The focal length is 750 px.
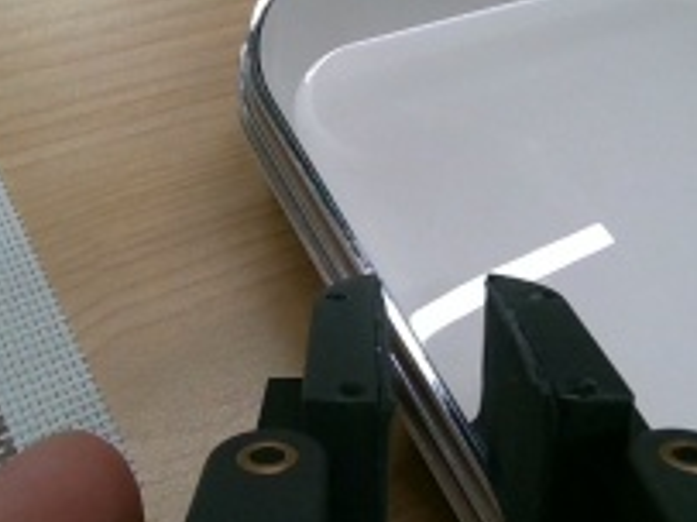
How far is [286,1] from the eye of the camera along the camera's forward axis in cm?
14.2

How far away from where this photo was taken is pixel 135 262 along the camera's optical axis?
0.137 m

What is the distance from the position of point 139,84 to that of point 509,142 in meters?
0.079

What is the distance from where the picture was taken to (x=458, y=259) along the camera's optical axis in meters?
0.137

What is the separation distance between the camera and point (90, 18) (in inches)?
6.62

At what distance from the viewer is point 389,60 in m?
0.166

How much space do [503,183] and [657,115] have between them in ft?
0.155

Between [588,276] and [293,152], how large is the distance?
2.52 inches

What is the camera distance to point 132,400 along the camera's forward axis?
12.2cm

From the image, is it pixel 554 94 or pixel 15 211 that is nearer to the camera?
pixel 15 211

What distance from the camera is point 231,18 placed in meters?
0.176

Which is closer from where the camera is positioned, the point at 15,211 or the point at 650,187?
the point at 15,211

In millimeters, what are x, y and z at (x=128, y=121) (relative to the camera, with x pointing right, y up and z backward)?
(-45, 28, -154)

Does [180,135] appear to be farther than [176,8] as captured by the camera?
No

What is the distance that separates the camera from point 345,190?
5.61 inches

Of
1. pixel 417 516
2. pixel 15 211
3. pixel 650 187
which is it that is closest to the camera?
pixel 417 516

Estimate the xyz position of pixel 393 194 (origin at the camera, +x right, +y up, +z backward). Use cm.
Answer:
(0.9, 1.3, -14.4)

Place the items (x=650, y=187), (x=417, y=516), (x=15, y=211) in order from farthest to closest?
(x=650, y=187)
(x=15, y=211)
(x=417, y=516)

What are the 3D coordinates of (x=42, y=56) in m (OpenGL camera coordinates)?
(-0.064, 0.043, -0.160)

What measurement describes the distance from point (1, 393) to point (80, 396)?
0.039 ft

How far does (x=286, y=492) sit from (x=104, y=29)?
0.466 feet

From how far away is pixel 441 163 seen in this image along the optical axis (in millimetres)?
152

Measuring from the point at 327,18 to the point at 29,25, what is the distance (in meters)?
0.065
